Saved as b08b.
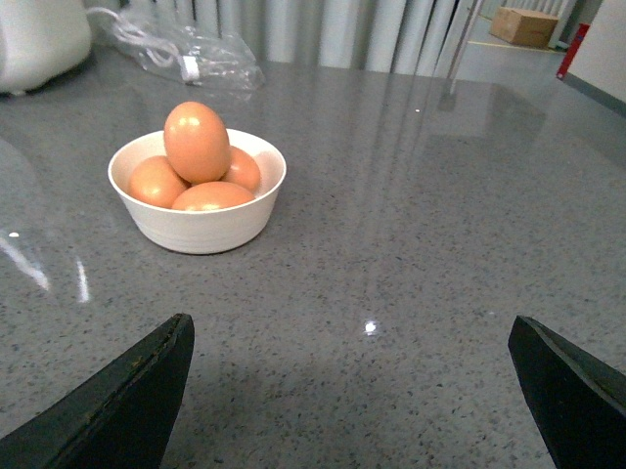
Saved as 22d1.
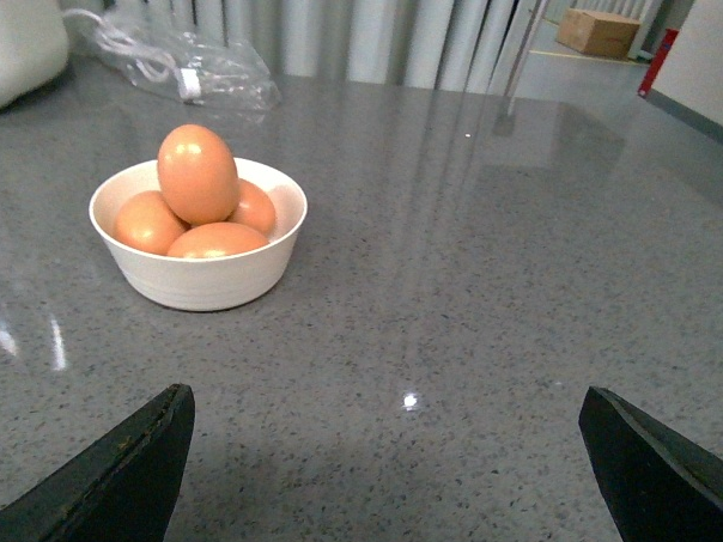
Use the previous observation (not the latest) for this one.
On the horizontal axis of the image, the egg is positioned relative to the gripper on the left.
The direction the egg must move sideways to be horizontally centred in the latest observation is right.
